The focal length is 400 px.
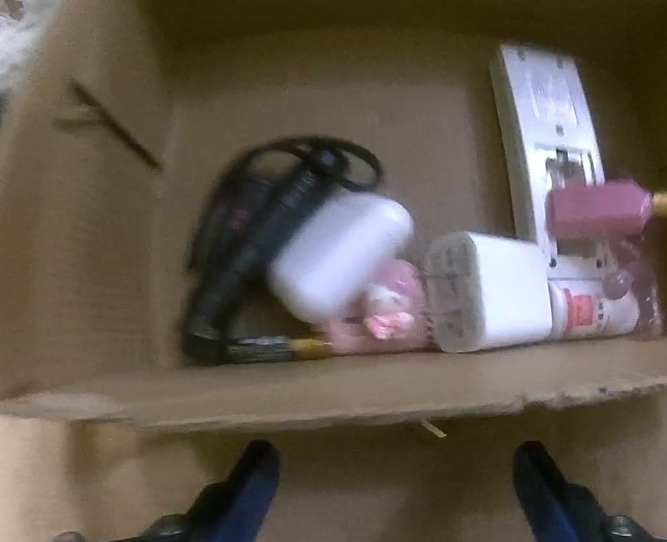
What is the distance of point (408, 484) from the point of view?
12.6cm

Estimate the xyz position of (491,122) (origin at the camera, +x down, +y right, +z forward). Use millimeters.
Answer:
(-76, 74, 175)

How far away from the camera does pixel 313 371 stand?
114 millimetres

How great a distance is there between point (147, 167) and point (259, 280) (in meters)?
0.078

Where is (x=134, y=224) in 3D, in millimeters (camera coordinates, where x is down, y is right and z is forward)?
(-22, -86, 155)

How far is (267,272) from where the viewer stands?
145 millimetres

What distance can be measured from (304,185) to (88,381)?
0.106 m

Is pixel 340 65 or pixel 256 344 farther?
pixel 340 65

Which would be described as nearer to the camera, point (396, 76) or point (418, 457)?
point (418, 457)

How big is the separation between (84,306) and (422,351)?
0.403ft

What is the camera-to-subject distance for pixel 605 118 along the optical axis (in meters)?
0.173

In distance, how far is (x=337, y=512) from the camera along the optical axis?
122 mm

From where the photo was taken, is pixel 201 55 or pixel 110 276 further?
pixel 201 55

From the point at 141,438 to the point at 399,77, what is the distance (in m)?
0.200

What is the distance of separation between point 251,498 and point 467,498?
0.083 meters

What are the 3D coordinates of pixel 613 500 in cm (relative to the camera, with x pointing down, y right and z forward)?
(9.2, 11.5, 11.3)

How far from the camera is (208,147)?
6.97 inches

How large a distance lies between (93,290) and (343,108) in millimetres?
132

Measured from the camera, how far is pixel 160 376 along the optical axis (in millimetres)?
130

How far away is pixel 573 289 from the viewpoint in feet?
0.452

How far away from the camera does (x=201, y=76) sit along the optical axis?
0.605 feet
